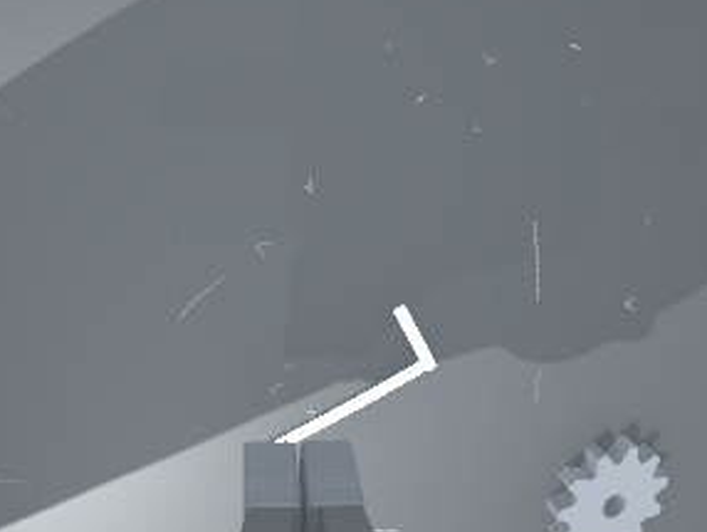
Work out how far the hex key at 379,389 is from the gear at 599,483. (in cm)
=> 7.1
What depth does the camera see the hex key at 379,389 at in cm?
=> 15.0
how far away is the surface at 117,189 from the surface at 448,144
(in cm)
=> 7.9
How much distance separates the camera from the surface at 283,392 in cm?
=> 15.0
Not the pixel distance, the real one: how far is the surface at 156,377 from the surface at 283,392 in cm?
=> 3.1
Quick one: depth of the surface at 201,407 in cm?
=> 14.8
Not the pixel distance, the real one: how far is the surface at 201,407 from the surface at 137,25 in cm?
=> 9.4
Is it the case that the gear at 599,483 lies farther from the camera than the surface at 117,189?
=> Yes
